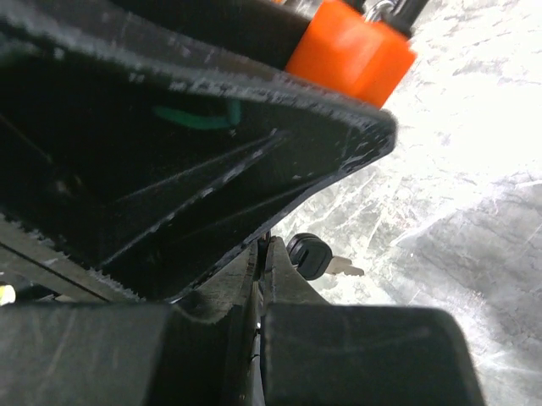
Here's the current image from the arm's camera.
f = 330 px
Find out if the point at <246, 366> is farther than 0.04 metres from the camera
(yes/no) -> Yes
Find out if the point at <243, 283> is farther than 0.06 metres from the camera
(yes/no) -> Yes
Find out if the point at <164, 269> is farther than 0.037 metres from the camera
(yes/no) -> Yes
